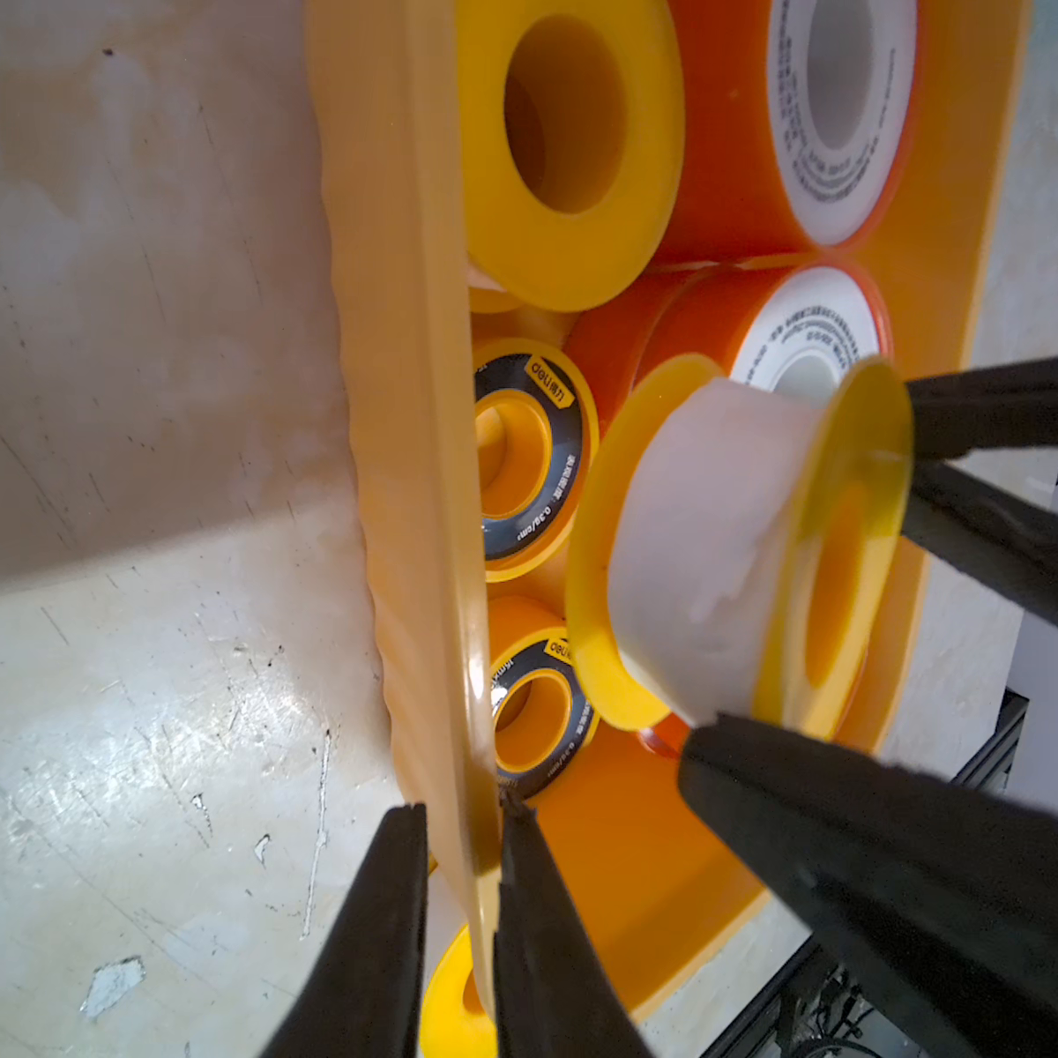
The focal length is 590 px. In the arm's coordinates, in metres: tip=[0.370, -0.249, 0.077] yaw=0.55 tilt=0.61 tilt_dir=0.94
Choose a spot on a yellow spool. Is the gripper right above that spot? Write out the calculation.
Yellow spool: at (858, 468)
Spot straight below the gripper: (449, 847)
Offset right in the picture ≈ 0.052 m
Offset up in the picture ≈ 0.057 m
Picture right, in the arm's axes = (cos(yaw), sin(yaw)) = (cos(0.55), sin(0.55)) = (0.853, 0.523)
Picture up, in the arm's axes = (-sin(yaw), cos(yaw)) = (-0.523, 0.853)
Move = offset right × picture right + offset up × picture up = 0.052 × (0.853, 0.523) + 0.057 × (-0.523, 0.853) = (0.015, 0.076) m
Target = tip + move = (0.370, -0.249) + (0.015, 0.076) = (0.385, -0.173) m
Distance to move = √(0.015² + 0.076²) = 0.077 m
Lined up (within 0.02 m)? 0.077 ≥ 0.02, so no
